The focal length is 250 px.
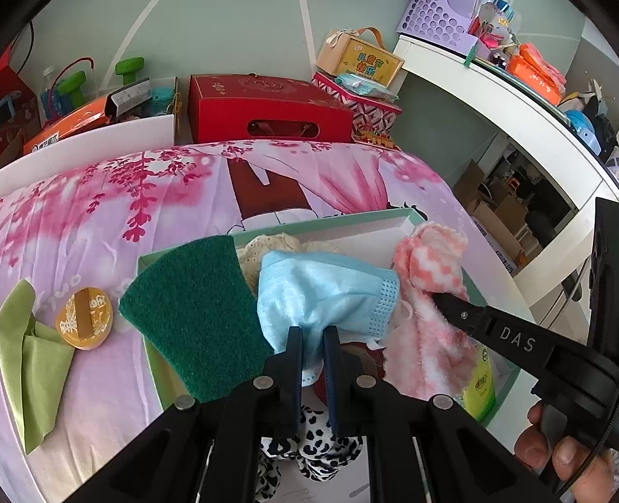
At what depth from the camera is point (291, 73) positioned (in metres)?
0.586

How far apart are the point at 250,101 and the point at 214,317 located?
0.406m

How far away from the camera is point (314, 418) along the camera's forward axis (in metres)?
0.101

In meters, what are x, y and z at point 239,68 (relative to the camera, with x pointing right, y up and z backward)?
(-0.182, 0.485, -0.516)

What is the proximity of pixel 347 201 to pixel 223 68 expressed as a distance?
528mm

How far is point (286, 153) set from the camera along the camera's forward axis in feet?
1.138

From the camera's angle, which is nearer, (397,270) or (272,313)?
(272,313)

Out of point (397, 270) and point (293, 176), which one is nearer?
point (397, 270)

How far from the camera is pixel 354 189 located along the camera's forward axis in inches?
13.03

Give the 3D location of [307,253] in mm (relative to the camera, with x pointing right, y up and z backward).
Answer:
(-1, -1, -133)

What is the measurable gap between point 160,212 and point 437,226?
0.271 meters

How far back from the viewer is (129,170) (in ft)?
0.799

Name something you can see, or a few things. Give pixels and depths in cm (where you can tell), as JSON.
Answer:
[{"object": "teal-rimmed white box", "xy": [318, 222], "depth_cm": 22.6}, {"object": "gold round tin", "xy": [84, 318]}, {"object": "light blue face mask", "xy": [327, 291], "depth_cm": 12.2}, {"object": "green cloth", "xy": [24, 357]}, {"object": "red box", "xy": [265, 107], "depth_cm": 40.3}]

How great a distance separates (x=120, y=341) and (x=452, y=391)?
0.759ft

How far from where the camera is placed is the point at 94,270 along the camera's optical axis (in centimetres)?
15.8

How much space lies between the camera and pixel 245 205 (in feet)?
0.843

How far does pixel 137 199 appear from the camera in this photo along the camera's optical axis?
220mm

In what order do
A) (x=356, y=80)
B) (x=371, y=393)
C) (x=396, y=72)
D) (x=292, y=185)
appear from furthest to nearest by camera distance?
(x=396, y=72), (x=356, y=80), (x=292, y=185), (x=371, y=393)
